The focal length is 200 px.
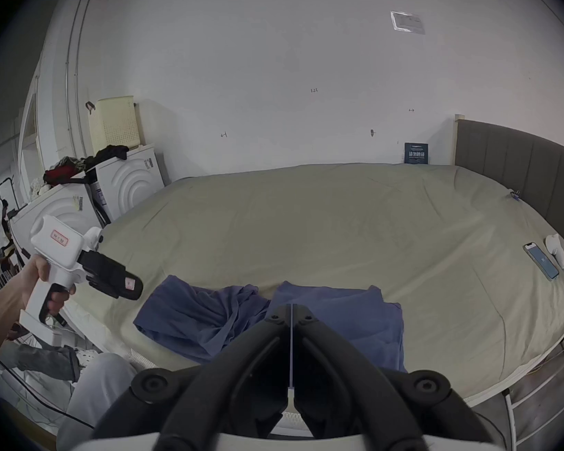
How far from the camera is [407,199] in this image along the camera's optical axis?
0.557 m

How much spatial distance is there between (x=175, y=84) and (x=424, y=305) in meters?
1.785

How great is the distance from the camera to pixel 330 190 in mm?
710

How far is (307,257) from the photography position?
406 millimetres

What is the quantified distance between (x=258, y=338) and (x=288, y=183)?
810 mm

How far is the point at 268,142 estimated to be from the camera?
1195 millimetres

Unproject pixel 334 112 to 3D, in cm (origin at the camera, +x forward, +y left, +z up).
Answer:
(102.1, -30.9, 68.1)

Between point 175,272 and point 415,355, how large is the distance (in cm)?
49.4

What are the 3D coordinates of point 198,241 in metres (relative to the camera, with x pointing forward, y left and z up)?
(0.524, 0.236, -0.045)

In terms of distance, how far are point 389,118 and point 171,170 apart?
66.11 inches

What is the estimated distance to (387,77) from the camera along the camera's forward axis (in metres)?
0.826

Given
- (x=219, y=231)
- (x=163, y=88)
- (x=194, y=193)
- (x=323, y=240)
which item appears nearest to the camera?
(x=323, y=240)

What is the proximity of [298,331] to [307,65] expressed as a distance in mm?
1299

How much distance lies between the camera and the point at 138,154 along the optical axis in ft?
3.602

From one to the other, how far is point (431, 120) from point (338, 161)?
0.699 m

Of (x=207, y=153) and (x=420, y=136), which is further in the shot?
(x=207, y=153)

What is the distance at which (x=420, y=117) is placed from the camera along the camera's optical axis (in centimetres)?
89.3

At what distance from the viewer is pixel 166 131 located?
1.283 meters

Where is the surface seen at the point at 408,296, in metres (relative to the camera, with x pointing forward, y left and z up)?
(0.272, -0.213, -0.123)

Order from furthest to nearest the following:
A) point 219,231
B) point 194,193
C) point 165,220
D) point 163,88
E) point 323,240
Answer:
point 163,88, point 194,193, point 165,220, point 219,231, point 323,240

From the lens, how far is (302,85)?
3.195ft

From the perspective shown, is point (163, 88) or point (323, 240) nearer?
point (323, 240)

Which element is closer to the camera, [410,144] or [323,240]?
[323,240]
